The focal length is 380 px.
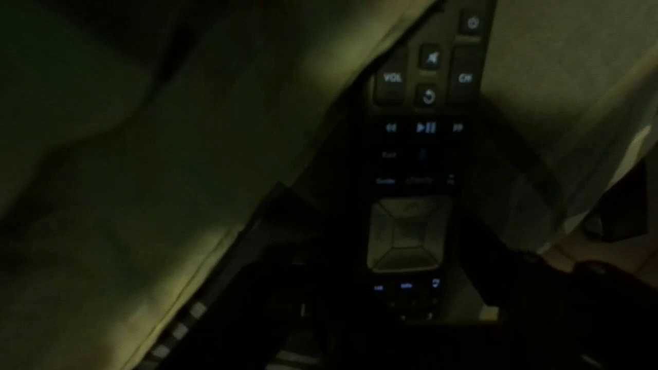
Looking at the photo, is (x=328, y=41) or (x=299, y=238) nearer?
(x=328, y=41)

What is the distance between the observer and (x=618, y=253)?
2.868ft

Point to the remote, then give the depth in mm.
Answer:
(419, 154), 126 mm

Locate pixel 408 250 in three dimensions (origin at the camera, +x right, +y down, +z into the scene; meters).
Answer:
(0.029, 0.023, 0.139)

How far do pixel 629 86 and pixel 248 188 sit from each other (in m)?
0.152

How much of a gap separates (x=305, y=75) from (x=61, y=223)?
0.071m

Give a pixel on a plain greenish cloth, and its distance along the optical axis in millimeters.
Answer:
(205, 154), 101 millimeters

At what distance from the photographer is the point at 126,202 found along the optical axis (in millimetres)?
98

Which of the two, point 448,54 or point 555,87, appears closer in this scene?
point 448,54

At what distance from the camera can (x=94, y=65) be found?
0.082 m

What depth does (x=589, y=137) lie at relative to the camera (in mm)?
154

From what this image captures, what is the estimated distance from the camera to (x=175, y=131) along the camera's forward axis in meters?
0.097

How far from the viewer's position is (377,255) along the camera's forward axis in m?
0.138

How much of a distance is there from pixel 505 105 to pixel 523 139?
0.017 meters

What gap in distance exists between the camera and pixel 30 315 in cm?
9.6

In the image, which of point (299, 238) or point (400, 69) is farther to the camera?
point (299, 238)

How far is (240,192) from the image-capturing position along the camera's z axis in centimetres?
10.6

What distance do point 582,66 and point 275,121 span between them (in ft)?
0.382

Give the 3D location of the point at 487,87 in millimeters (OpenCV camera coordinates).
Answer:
(56, -36, 135)
